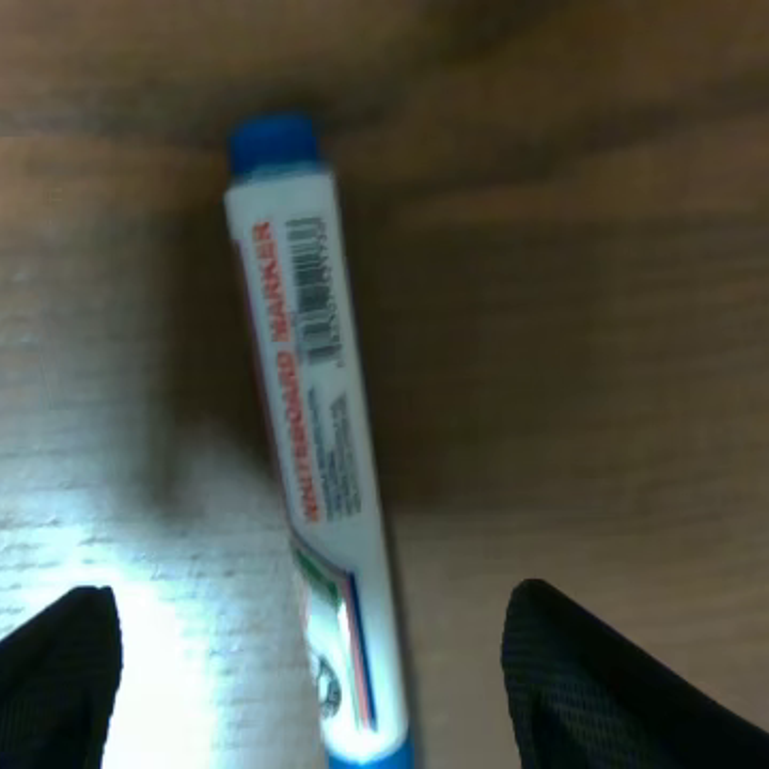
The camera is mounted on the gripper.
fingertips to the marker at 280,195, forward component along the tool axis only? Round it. approximately 0.03 metres
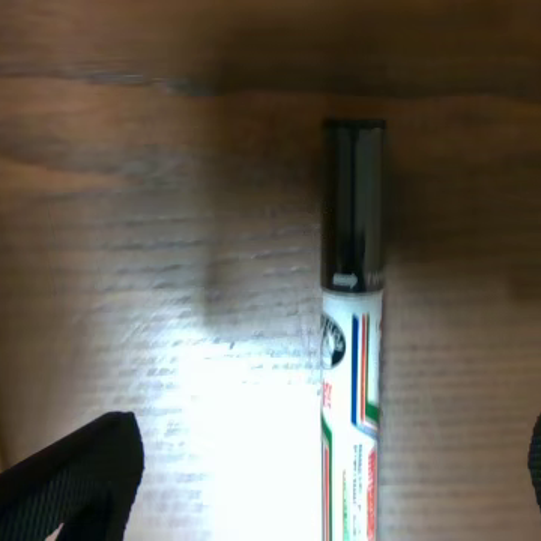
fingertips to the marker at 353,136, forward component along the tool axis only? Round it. approximately 0.04 metres
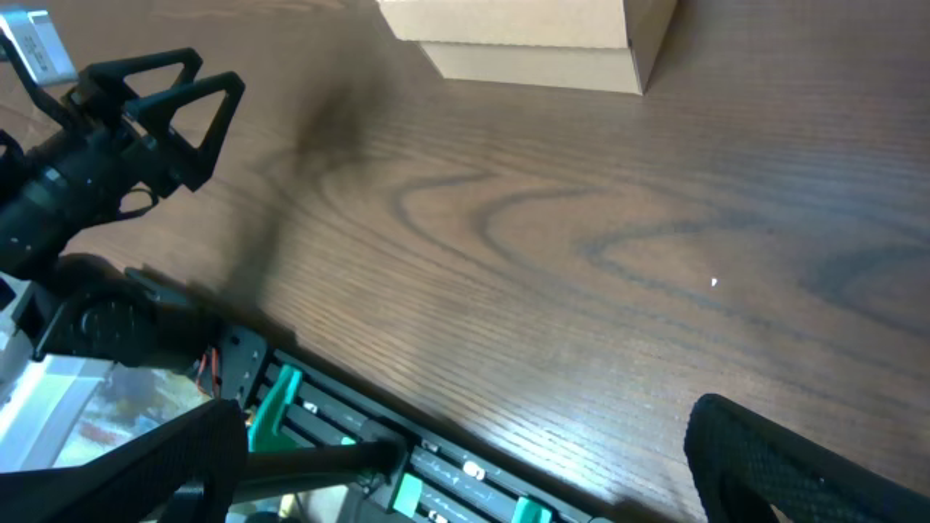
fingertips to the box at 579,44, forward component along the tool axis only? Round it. approximately 0.28 metres
